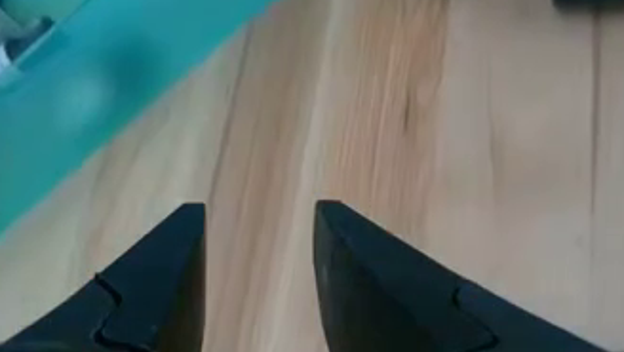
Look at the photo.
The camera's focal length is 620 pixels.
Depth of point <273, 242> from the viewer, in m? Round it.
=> About 0.21 metres from the camera.
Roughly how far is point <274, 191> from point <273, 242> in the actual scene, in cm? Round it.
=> Just about 2 centimetres.
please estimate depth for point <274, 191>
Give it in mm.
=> Approximately 219 millimetres.
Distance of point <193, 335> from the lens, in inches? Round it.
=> Around 3 inches.
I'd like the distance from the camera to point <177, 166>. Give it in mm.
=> Its depth is about 234 millimetres.
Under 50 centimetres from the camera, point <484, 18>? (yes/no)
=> Yes.
